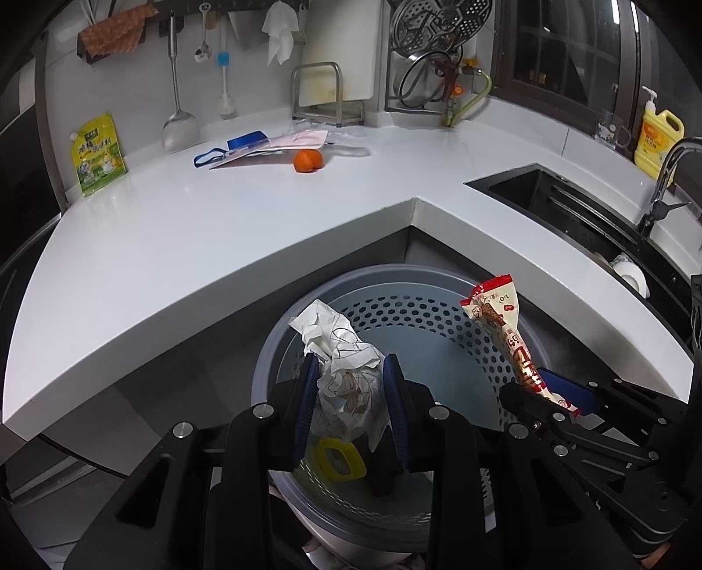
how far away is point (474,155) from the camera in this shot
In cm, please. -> 43.9 cm.
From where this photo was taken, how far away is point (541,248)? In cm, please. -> 21.4 cm.
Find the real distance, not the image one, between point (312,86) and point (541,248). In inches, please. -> 25.9 in.
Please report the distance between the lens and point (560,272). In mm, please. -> 189 mm.
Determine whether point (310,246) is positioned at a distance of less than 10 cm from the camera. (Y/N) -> N.
